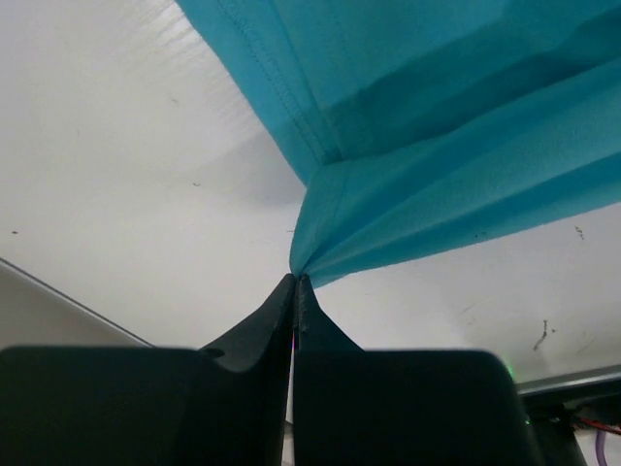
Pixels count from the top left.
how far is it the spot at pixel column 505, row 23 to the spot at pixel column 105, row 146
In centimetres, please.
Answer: That's roughly 17.1 centimetres.
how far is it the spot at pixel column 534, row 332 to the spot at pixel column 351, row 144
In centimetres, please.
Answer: That's roughly 20.2 centimetres.
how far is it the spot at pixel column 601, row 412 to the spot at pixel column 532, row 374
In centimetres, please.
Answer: That's roughly 9.9 centimetres.
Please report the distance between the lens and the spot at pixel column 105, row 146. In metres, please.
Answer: It's roughly 0.174 metres from the lens.
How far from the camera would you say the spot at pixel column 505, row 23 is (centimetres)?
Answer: That's 13.1 centimetres.
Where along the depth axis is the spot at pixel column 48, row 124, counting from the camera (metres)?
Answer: Roughly 0.167 metres.
